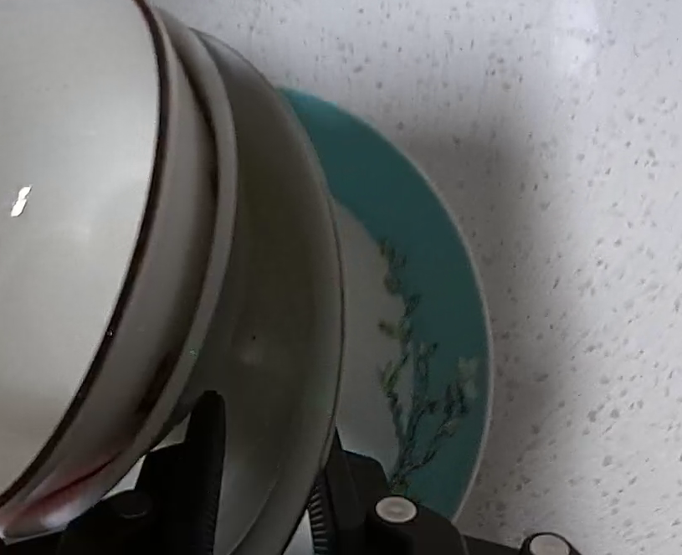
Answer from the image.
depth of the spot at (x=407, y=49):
215 millimetres
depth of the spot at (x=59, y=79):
109 millimetres
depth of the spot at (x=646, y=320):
171 millimetres
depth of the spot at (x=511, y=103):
200 millimetres
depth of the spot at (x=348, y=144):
152 millimetres
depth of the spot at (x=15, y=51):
101 millimetres
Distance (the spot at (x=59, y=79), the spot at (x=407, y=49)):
156 millimetres
